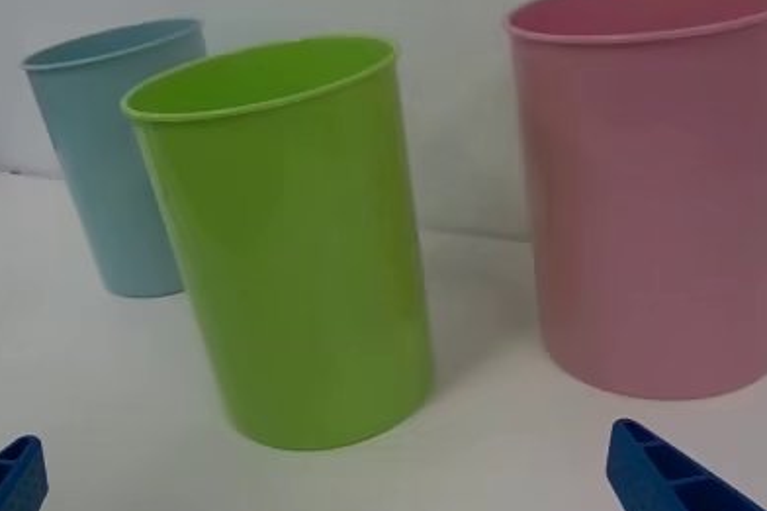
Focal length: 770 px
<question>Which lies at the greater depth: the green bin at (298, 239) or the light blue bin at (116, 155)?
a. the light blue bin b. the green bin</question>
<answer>a. the light blue bin</answer>
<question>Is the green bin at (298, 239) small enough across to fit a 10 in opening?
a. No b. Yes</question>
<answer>b. Yes</answer>
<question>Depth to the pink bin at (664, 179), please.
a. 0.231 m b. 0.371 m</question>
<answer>b. 0.371 m</answer>
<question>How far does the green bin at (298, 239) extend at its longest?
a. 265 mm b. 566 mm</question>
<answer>a. 265 mm</answer>
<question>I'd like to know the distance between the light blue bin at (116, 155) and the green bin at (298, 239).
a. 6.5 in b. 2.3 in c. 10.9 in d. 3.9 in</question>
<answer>c. 10.9 in</answer>
